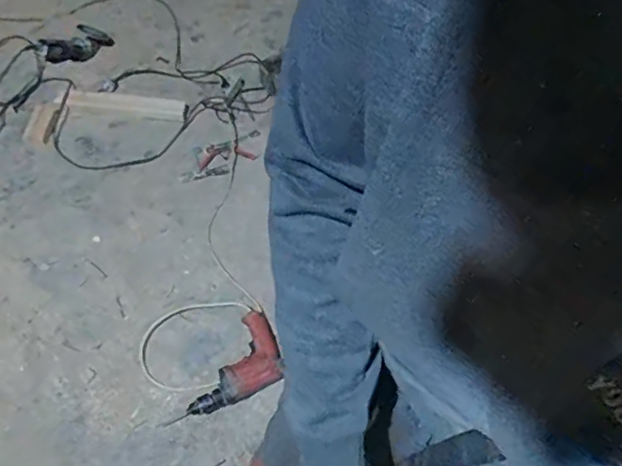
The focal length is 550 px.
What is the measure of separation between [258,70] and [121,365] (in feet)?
3.836

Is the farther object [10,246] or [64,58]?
[64,58]

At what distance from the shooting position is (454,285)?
0.302m

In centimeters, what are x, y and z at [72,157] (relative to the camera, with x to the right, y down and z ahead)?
(-78.2, -24.9, 180.1)

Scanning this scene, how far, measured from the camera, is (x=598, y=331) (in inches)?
9.95

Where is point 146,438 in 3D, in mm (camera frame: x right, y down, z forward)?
(-401, 500, 1336)

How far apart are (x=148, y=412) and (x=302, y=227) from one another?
1.136 metres

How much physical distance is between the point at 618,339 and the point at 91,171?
1.760m

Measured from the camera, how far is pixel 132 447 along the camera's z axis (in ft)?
4.332

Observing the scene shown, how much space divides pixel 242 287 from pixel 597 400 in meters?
1.352

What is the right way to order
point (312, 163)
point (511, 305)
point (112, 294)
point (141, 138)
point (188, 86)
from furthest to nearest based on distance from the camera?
point (188, 86) > point (141, 138) > point (112, 294) > point (312, 163) > point (511, 305)

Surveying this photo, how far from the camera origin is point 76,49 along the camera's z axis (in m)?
2.062

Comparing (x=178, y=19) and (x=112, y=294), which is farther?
(x=178, y=19)

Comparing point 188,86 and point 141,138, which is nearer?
point 141,138

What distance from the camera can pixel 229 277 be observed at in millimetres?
1597

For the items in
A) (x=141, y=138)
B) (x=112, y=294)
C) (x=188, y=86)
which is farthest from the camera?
(x=188, y=86)

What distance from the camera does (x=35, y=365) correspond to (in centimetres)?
142.4

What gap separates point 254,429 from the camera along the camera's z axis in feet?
4.515

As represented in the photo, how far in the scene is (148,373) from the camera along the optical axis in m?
1.437

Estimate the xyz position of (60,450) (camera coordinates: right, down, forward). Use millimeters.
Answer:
(-600, 522, 1315)

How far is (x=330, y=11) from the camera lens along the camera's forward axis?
1.077ft

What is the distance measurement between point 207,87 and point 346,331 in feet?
5.754

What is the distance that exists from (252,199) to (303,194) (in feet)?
4.485
